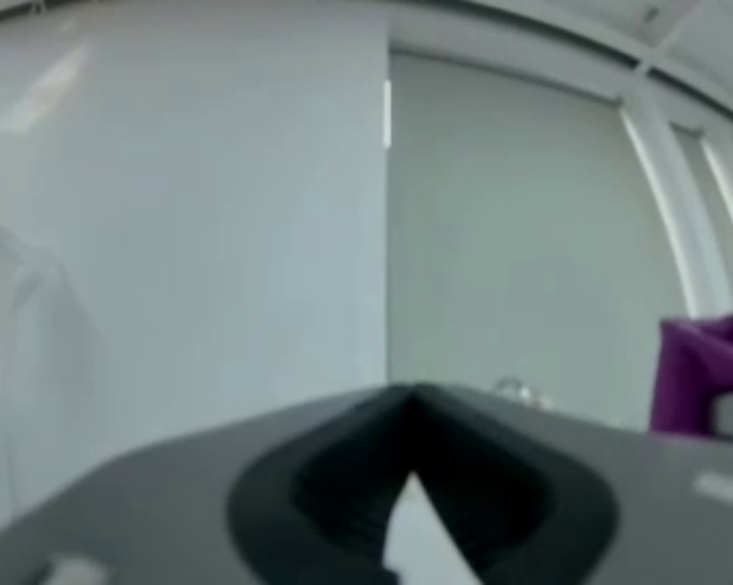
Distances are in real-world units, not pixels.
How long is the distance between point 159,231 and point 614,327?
1.66 m

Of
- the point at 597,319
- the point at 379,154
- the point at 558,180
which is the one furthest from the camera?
the point at 558,180

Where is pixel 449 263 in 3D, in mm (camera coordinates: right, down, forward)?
(289, -96, 1093)

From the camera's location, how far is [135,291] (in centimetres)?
81.2

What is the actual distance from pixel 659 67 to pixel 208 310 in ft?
8.99

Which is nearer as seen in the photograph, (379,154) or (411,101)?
(379,154)

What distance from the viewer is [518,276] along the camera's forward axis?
1.11 m

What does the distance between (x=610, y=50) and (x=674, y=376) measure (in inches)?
94.19

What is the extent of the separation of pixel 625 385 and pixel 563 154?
3.598 feet

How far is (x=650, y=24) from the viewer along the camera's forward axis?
1.09 meters

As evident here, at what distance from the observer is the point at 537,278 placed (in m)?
1.12

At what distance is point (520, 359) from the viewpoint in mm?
1049

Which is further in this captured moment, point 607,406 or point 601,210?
point 601,210

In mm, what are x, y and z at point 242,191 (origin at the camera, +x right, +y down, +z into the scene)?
(-374, -290, 906)

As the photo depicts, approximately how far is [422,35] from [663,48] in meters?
1.58

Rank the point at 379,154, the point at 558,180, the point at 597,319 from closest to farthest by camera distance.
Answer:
1. the point at 379,154
2. the point at 597,319
3. the point at 558,180

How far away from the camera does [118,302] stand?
2.622ft

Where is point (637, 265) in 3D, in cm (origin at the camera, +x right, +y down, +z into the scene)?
(125.8, -7.5, 119.5)

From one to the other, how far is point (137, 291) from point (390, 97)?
1196mm

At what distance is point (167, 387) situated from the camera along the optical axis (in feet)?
2.54

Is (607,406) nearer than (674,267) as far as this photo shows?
Yes

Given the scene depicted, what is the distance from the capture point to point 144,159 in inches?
35.05

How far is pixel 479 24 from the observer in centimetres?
120.1
